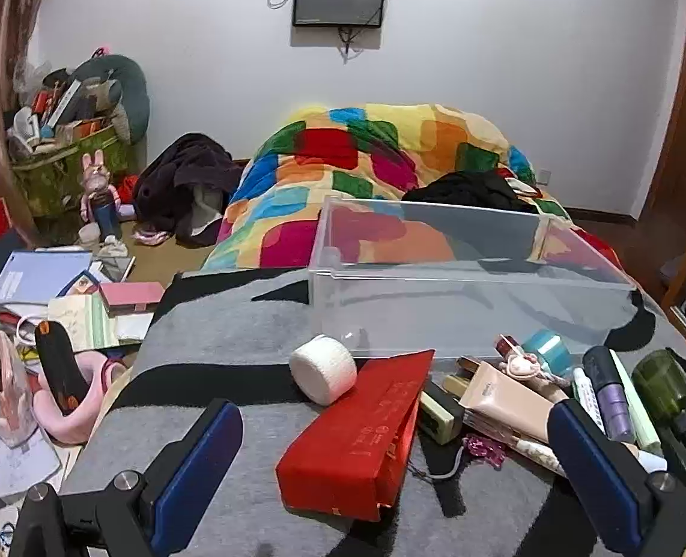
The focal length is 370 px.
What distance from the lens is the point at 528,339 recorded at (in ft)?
0.77

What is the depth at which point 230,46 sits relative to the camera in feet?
4.71

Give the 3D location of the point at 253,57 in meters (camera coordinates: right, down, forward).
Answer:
(-0.456, -1.036, 1.481)

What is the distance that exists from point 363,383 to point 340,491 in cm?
9.2

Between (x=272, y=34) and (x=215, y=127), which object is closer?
(x=272, y=34)

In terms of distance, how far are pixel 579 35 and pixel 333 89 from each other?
1364mm

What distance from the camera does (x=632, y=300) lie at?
0.34 m

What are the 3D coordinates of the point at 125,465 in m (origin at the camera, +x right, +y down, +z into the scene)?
(-0.132, 0.105, 0.168)

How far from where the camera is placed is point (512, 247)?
0.38 metres

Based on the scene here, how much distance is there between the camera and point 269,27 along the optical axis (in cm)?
139.9

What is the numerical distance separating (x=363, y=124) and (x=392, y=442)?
907 mm

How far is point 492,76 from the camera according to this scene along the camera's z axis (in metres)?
1.55

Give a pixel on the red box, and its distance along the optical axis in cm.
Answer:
(357, 433), 16.8 cm

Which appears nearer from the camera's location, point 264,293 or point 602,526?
point 602,526

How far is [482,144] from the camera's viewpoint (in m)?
0.94

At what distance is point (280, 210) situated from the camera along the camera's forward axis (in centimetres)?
69.9

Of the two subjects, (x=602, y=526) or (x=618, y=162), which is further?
(x=618, y=162)

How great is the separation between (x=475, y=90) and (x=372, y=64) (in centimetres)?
53.6
